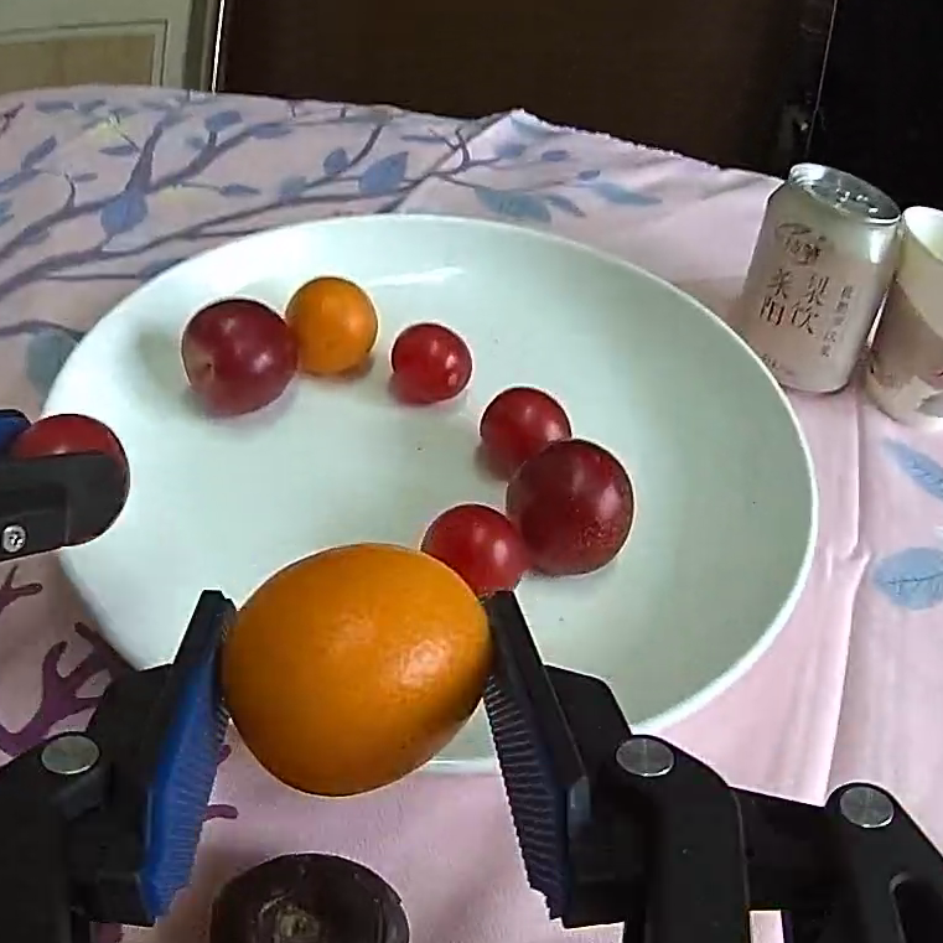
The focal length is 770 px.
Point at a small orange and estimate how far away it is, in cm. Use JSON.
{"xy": [358, 657], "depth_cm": 9.6}
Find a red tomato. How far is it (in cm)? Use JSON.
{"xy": [524, 416], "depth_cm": 24.3}
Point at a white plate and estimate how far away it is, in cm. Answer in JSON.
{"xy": [228, 501], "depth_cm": 24.7}
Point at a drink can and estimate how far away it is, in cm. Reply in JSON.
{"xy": [827, 248], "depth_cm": 26.0}
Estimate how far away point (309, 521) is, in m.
0.242
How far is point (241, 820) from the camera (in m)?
0.171
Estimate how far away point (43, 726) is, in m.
0.187
